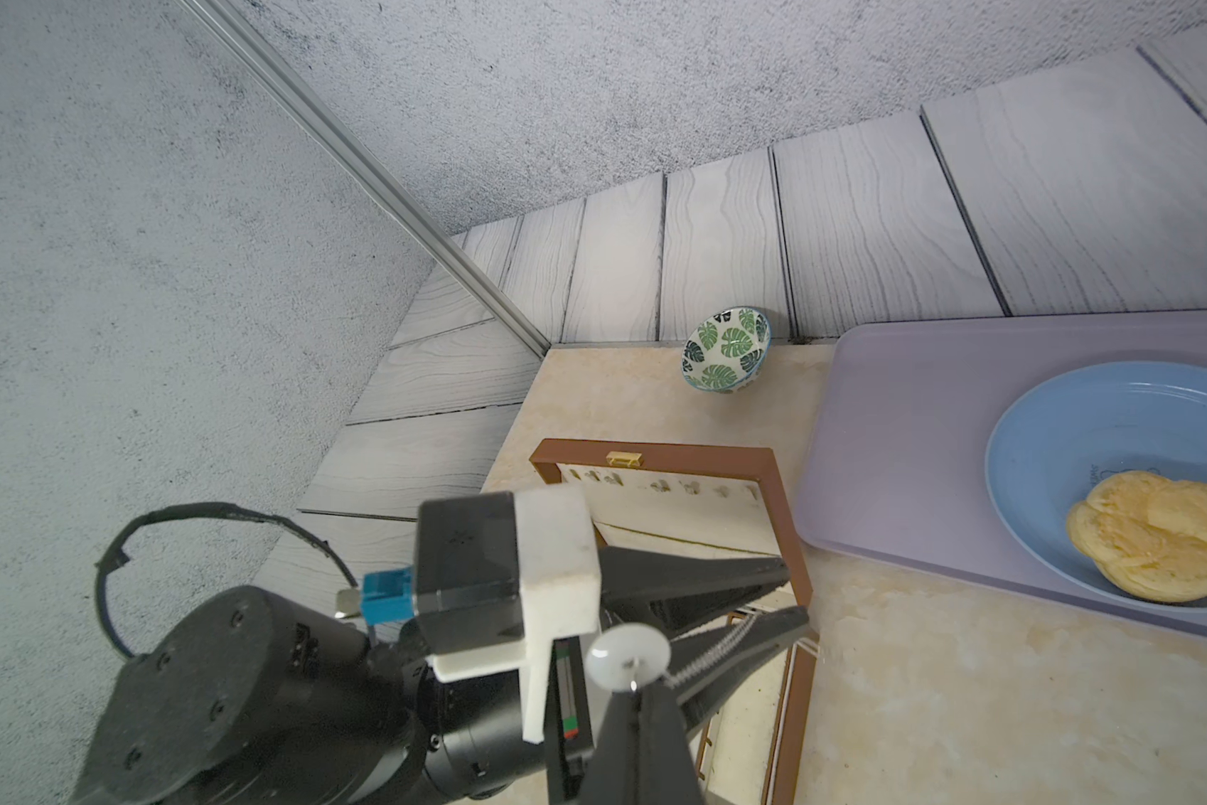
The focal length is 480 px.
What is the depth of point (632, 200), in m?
0.597
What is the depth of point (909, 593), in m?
0.433
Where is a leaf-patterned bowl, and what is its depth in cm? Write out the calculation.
Location: (731, 340)
Endpoints: (691, 335), (760, 362)
Span in the image = √((760 − 691)² + (362 − 335)²) = 74 px
Actual span ≈ 10.3 cm
Distance from the camera = focal length × actual span ÷ span in the image = 480 × 10.3 ÷ 74 = 66.8 cm
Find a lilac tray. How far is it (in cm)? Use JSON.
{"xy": [925, 382], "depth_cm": 51.8}
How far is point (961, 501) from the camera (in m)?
0.445
